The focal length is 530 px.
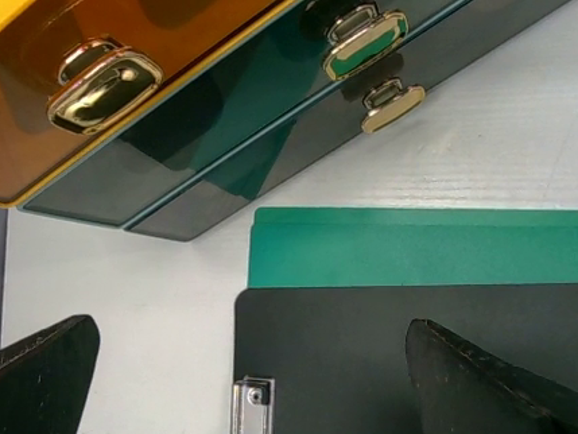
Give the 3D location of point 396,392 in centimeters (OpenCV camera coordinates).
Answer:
(6.6, 10.8, 31.6)

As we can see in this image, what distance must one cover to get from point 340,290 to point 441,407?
222 millimetres

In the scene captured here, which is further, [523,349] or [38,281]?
[38,281]

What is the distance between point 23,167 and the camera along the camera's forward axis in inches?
8.12

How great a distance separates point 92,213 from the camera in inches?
10.56

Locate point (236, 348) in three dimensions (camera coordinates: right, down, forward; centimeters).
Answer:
(-3.6, 9.0, 35.6)

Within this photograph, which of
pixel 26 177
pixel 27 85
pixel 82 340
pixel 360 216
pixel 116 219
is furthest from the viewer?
pixel 360 216

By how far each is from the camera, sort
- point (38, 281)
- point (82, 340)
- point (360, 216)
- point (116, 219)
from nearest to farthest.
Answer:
1. point (82, 340)
2. point (116, 219)
3. point (360, 216)
4. point (38, 281)

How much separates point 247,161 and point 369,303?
11.8 centimetres

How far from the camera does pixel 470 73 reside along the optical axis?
13.35 inches

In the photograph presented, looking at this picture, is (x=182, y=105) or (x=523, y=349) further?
(x=523, y=349)

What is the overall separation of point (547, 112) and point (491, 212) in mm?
66

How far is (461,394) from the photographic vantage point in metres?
0.107

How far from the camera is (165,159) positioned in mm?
257

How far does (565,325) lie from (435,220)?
94 millimetres

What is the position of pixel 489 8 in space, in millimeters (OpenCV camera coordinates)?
(103, -106, 282)

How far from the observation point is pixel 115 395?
385 mm

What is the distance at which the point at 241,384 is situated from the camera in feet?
1.139

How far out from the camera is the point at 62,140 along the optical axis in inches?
8.00

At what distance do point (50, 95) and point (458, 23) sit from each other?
0.203 m

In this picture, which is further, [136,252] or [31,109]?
[136,252]

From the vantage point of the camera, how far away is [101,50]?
171 mm

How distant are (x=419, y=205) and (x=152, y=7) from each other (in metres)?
0.214
